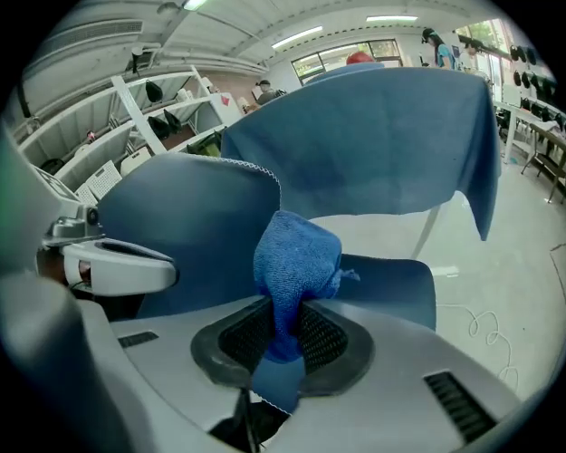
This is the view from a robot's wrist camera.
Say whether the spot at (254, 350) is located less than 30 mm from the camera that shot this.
no
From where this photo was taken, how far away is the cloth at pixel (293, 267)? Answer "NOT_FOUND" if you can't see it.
101 mm
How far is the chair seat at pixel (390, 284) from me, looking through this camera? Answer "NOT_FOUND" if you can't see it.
232 mm
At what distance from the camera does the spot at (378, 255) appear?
293 mm
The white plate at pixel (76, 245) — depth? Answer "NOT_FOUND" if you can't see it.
NOT_FOUND
